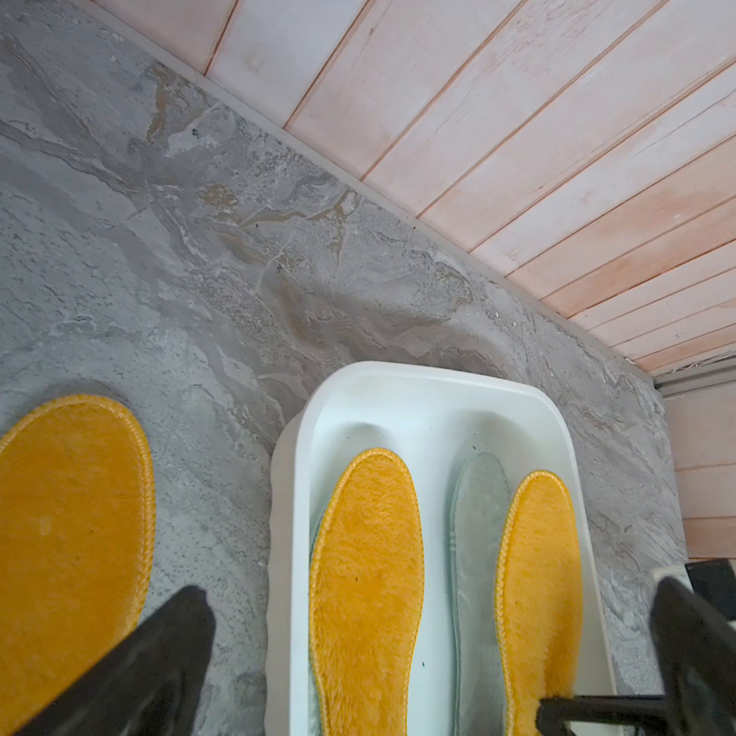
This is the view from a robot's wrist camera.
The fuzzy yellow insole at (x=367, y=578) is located 185 mm from the end effector's fingertips.
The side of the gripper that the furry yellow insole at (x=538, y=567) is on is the right.
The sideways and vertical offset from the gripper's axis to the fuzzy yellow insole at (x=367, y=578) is 38 mm left and 141 mm down.
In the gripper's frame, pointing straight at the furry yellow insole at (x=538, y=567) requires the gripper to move down.
